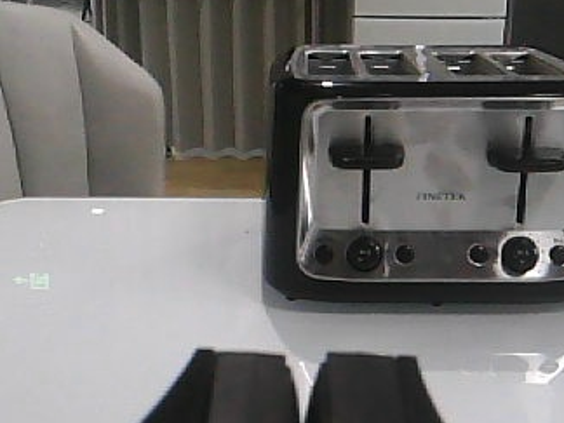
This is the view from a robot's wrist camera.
| farther one between pixel <389, 350> and pixel <72, 220> | Pixel <72, 220> |
| closer to camera (pixel <33, 94> vs pixel <293, 291>) | Pixel <293, 291> |
| nearer to lens (pixel <150, 244> / pixel <470, 338>) | Pixel <470, 338> |
| point-to-point distance pixel <293, 291>–pixel <33, 94> | 1.07 m |
| camera-to-pixel <432, 272> distance | 0.63 m |
